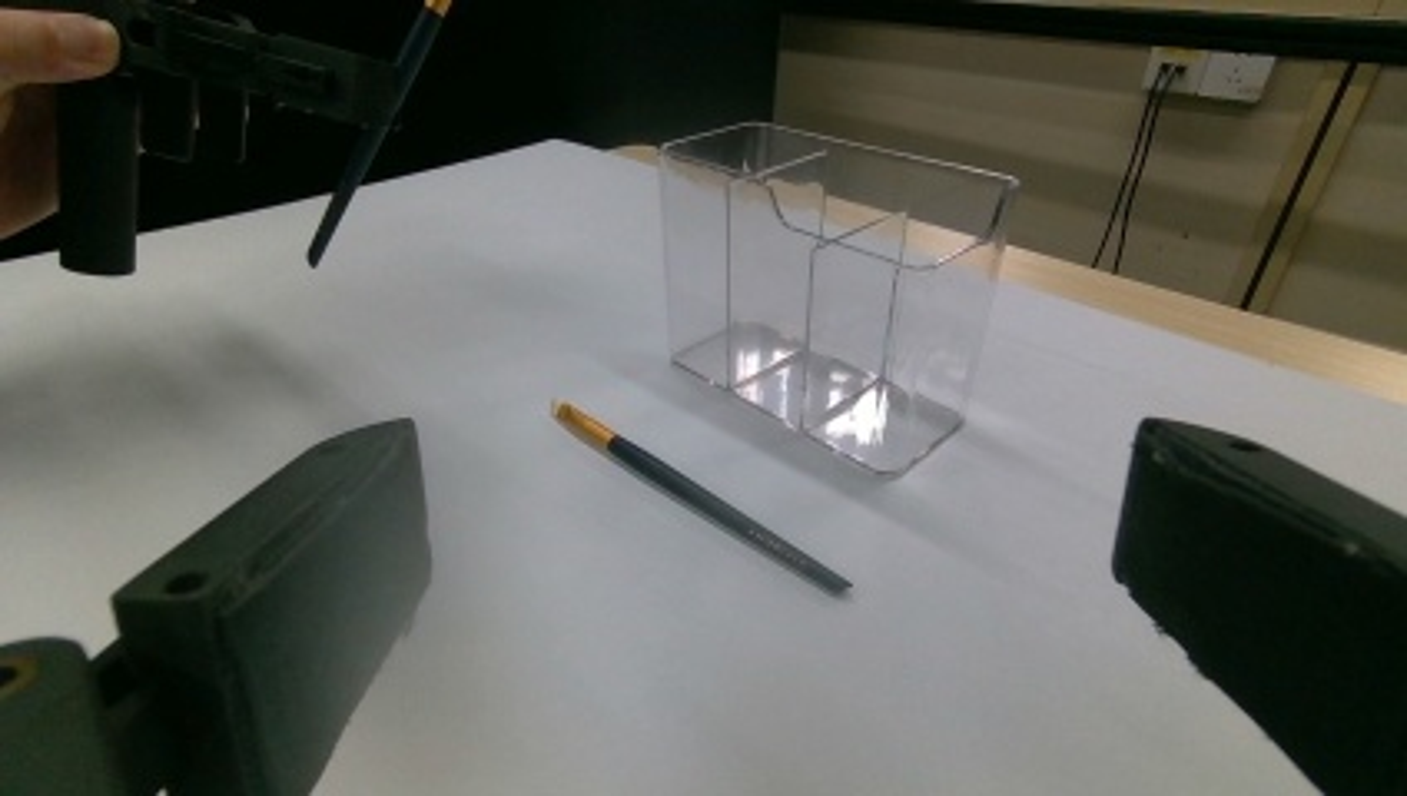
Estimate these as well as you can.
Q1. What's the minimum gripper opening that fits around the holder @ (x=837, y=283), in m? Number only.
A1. 0.132

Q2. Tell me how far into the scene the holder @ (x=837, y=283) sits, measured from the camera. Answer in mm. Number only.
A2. 246

